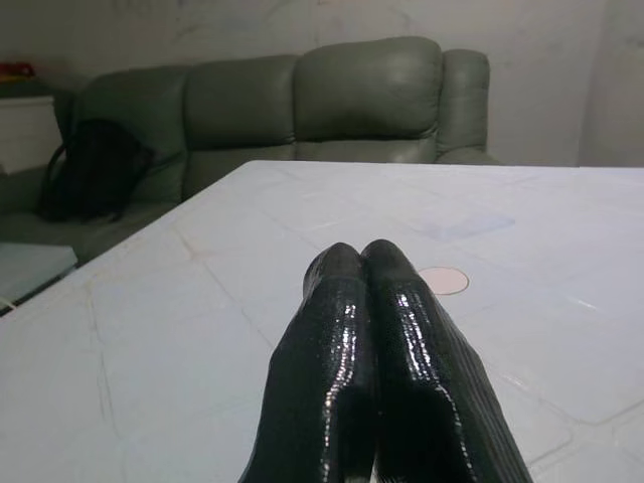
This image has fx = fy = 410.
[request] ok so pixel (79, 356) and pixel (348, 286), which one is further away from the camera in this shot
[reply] pixel (79, 356)
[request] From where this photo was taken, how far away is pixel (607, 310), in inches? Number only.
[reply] 12
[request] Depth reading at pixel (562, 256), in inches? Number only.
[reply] 15
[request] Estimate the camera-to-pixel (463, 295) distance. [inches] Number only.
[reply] 13
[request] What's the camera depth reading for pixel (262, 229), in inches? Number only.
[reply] 20
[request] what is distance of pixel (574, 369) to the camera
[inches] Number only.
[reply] 10
